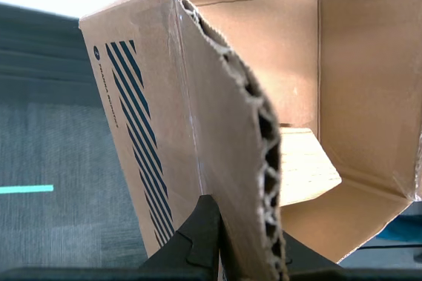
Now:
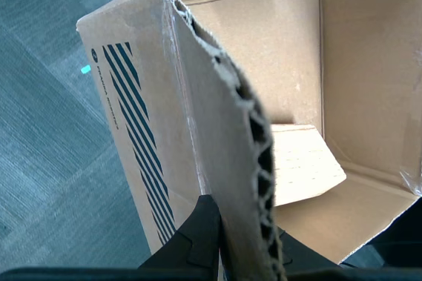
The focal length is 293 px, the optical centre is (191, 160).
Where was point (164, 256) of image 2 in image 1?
on the gripper
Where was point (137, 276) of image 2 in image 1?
on the gripper
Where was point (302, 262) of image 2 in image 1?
on the gripper
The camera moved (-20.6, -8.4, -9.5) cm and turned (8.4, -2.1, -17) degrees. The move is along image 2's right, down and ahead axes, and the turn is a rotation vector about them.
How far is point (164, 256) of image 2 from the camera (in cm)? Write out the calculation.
Same point in image 1: it moves with the camera, so can't triangulate
Depth by eye ≈ 6.1 cm
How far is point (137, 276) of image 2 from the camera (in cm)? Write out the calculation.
Same point in image 1: it moves with the camera, so can't triangulate
Depth by eye ≈ 3.4 cm
